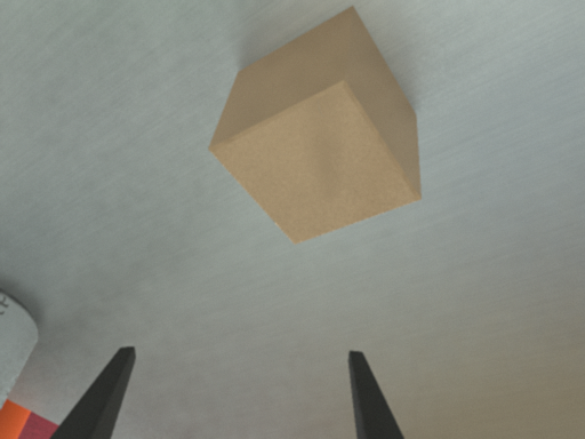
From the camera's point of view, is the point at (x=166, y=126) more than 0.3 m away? nope
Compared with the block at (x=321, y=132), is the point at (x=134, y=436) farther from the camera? yep
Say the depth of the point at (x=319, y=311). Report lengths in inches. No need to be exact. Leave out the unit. 9
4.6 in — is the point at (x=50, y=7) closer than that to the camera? nope
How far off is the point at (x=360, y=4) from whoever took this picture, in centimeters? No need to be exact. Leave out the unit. 14
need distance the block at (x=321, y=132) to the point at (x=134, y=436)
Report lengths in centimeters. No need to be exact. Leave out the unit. 32
